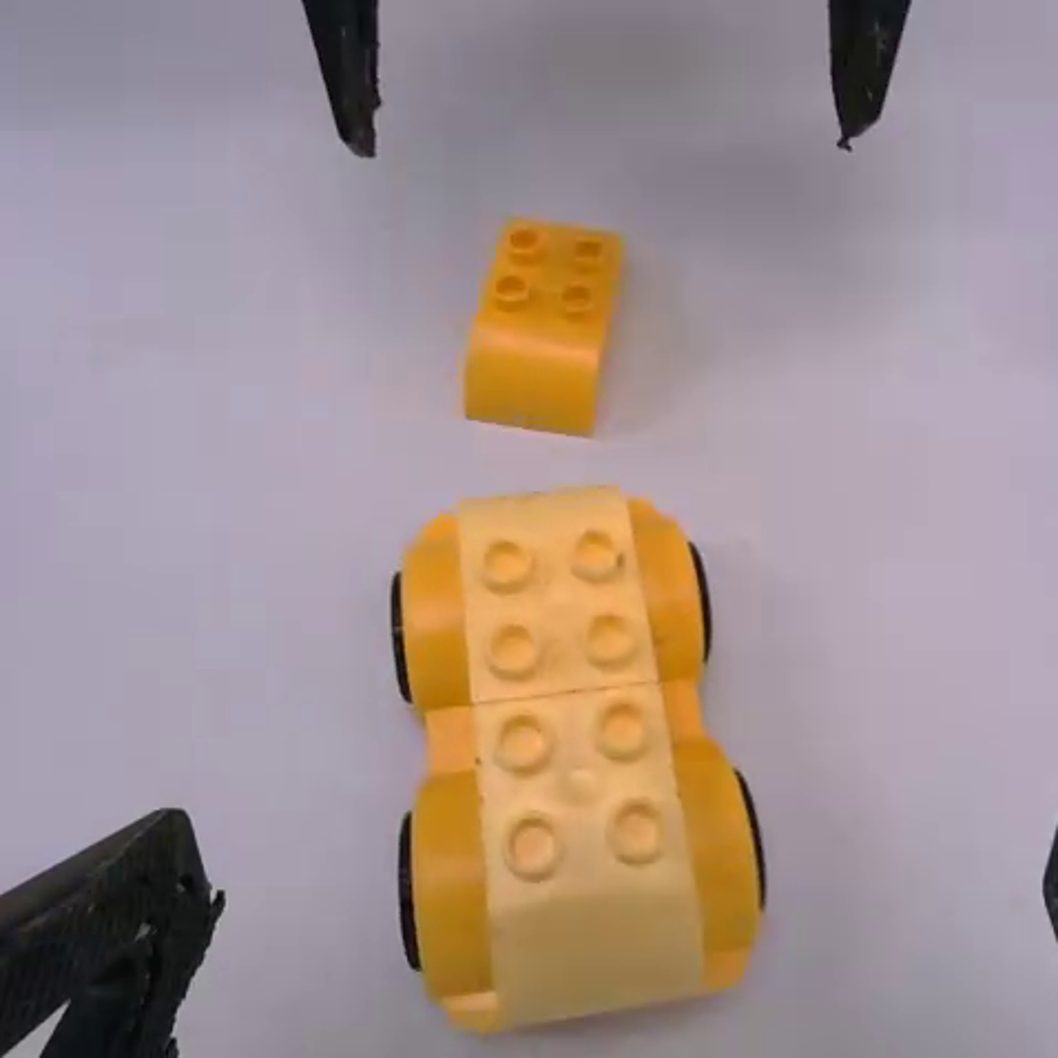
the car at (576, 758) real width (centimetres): 5.2
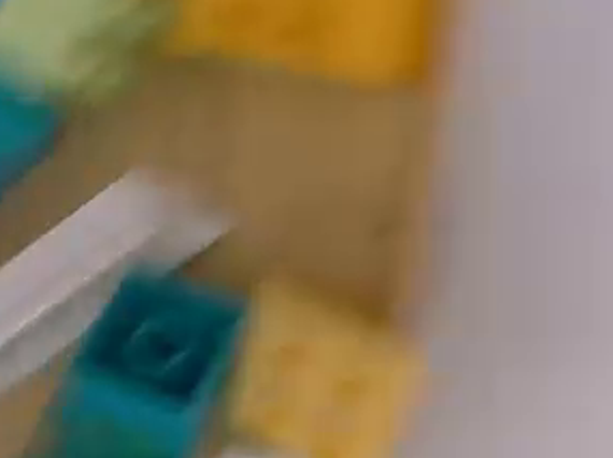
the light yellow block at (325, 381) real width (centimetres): 4.4
